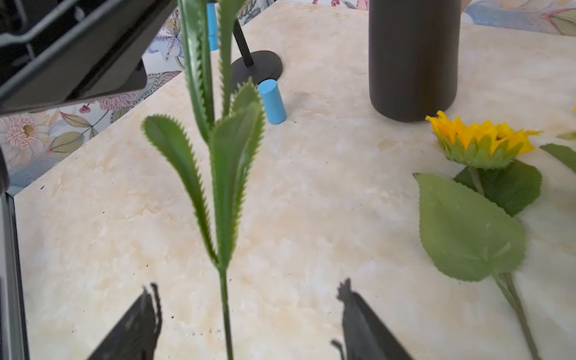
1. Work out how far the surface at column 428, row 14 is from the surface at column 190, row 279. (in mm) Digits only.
349
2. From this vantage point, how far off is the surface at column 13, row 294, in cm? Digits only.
39.0
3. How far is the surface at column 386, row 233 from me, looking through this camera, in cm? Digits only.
32.6
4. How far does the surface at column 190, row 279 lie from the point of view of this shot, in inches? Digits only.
13.6
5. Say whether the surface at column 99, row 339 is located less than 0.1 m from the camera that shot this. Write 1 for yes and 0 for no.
0
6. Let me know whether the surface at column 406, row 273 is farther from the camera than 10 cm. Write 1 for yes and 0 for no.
1
